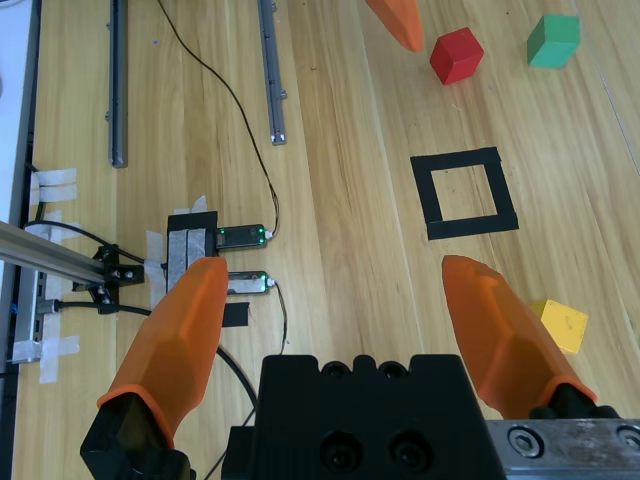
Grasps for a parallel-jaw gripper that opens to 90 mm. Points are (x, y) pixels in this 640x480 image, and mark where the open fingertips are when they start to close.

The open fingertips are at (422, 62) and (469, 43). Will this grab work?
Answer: Yes

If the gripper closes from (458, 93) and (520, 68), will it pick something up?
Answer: No

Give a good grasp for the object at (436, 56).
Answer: [[429, 85], [489, 64]]

